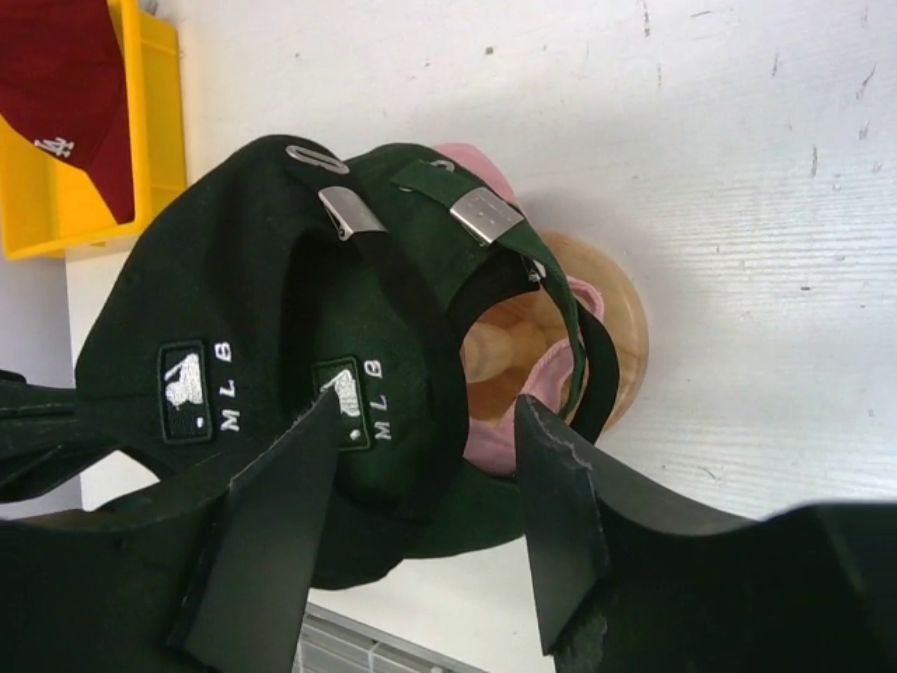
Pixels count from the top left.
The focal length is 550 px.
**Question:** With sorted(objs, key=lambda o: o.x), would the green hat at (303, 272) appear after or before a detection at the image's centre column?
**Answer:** Before.

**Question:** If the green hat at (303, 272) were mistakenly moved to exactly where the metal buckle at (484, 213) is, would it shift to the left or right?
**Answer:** Right.

